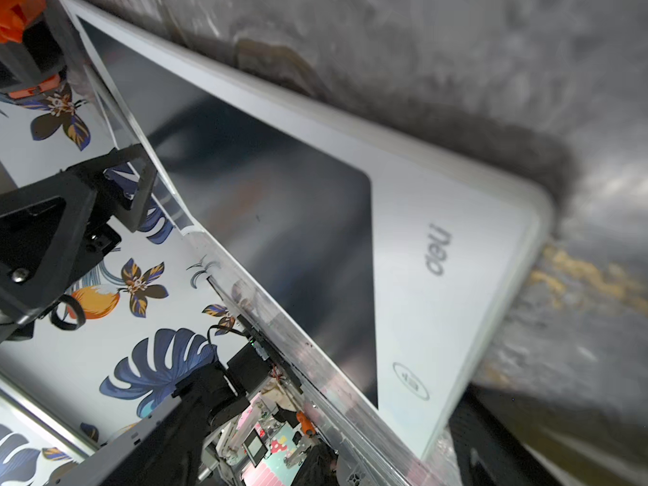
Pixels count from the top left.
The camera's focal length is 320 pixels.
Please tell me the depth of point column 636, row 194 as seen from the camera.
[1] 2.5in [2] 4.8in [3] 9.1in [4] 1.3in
[4]
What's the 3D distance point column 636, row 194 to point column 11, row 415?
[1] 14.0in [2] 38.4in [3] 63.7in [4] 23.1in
[2]
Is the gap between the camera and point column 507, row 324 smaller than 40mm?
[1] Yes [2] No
[2]
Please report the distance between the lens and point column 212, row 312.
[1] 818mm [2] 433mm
[1]
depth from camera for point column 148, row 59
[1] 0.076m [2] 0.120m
[2]
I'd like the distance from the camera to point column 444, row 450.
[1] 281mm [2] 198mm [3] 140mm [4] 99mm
[3]
